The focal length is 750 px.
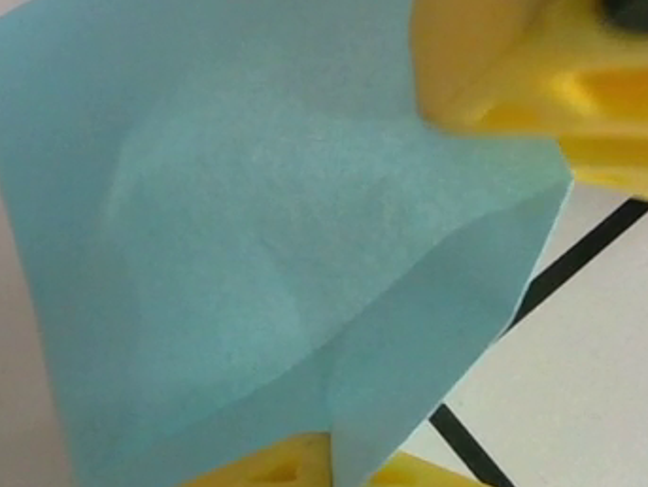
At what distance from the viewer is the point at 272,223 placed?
0.140 m

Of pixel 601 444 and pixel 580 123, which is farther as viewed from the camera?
pixel 601 444

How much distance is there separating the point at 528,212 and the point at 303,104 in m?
0.048

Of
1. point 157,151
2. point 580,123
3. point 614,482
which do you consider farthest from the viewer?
point 157,151

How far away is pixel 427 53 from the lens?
0.073 metres

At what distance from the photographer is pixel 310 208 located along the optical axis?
0.141 meters

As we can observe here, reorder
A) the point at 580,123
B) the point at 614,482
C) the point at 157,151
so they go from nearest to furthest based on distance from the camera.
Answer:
1. the point at 580,123
2. the point at 614,482
3. the point at 157,151

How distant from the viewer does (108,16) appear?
15.8 centimetres

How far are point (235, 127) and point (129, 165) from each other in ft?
0.072

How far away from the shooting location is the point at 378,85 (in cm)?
15.0

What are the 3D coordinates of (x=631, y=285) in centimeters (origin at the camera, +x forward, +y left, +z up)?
(13.4, -5.5, -0.7)

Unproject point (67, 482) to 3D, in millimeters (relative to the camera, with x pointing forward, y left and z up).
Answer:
(127, 43, -40)

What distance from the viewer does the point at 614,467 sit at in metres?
0.125

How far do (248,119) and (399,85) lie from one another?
3.1 centimetres

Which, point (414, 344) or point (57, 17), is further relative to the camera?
point (57, 17)

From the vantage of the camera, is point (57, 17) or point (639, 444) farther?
point (57, 17)

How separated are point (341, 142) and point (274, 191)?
16mm

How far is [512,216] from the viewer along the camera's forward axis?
140 millimetres

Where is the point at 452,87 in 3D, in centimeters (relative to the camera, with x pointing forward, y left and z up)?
(6.5, -1.1, 1.4)

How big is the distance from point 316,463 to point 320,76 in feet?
0.292

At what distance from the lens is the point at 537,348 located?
0.132 m

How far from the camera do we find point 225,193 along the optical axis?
14.2 centimetres
